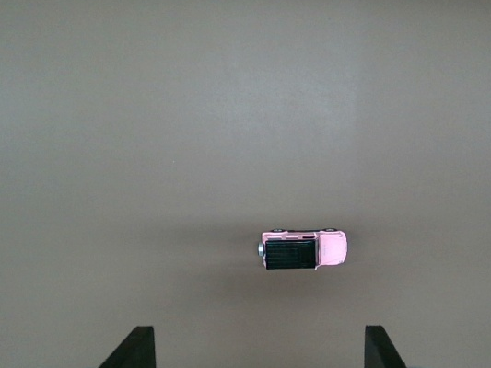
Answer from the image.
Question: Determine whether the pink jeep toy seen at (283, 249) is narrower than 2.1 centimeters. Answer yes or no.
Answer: No.

